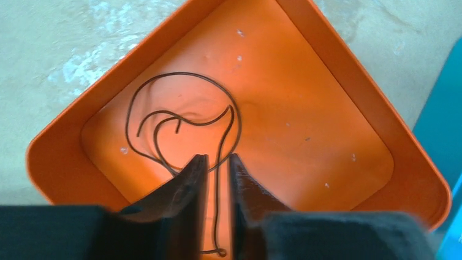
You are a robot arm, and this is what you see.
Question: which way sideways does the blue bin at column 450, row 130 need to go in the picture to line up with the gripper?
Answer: left

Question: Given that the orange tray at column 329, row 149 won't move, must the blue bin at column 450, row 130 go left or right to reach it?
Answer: left

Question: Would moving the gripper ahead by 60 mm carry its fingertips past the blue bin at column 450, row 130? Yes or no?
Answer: yes

